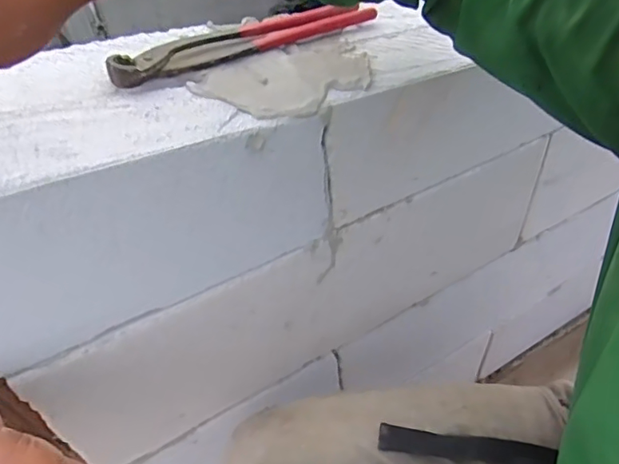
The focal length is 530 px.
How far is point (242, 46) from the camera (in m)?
0.44
